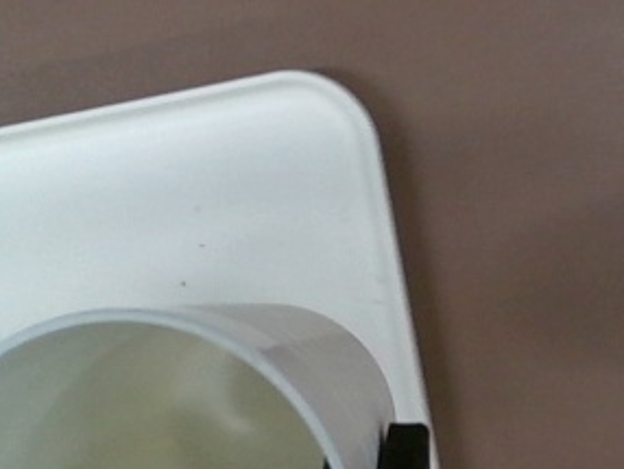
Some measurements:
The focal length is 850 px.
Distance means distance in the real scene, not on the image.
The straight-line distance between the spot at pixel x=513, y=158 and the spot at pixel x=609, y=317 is 68 mm.
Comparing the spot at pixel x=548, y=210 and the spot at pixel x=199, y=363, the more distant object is the spot at pixel x=548, y=210.
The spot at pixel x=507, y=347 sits 314 mm from the camera.
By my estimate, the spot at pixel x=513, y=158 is 302 mm from the camera.
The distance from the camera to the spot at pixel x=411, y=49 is 307 mm.
